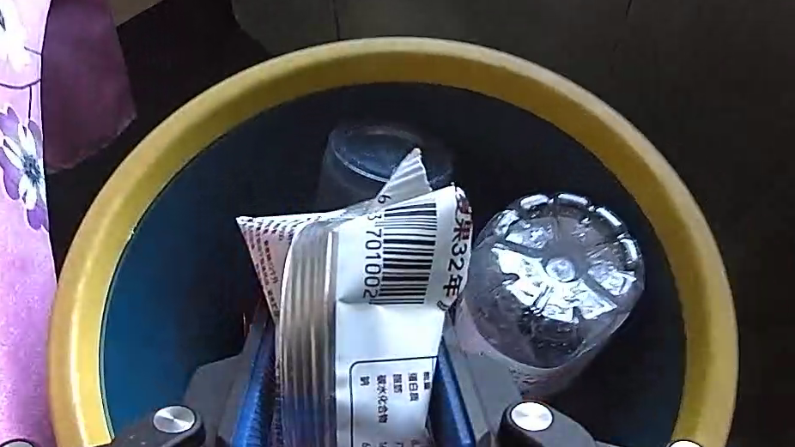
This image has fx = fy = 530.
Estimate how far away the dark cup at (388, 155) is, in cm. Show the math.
Actual span ≈ 5.3 cm
Endpoints: (319, 170), (442, 144)
Span in the image = √((442 − 319)² + (170 − 144)²) = 126 px
Distance from the camera = focal length × actual span / span in the image = 530 × 5.3 / 126 = 22.3 cm
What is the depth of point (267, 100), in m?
0.21
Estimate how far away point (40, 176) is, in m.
0.26
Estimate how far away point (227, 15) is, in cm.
122.4
